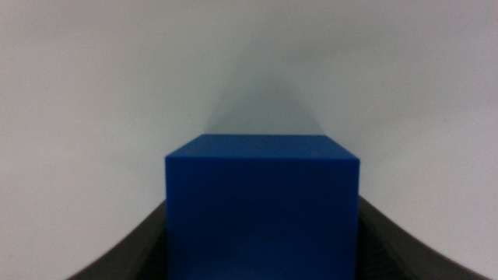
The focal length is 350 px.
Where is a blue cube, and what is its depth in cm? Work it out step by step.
Position in the image: (261, 189)
Opposite edges: (166, 207), (357, 207)
Apparent size = 357 - 166 = 191 px
Real size ≈ 5.3 cm
Depth = focal length * real size / apparent size = 350 * 5.3 / 191 = 9.7 cm
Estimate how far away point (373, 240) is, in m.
0.09
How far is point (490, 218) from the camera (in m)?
0.14
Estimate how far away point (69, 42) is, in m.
0.14
